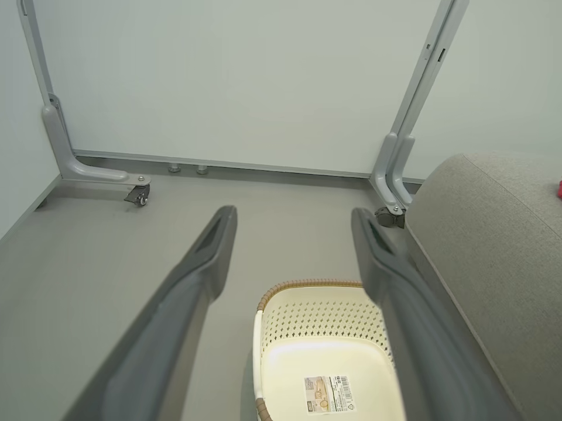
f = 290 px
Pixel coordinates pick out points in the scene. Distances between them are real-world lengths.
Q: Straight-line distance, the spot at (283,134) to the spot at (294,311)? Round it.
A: 54 centimeters
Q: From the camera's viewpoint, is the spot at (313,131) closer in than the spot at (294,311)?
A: no
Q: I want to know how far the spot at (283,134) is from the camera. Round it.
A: 86 centimeters
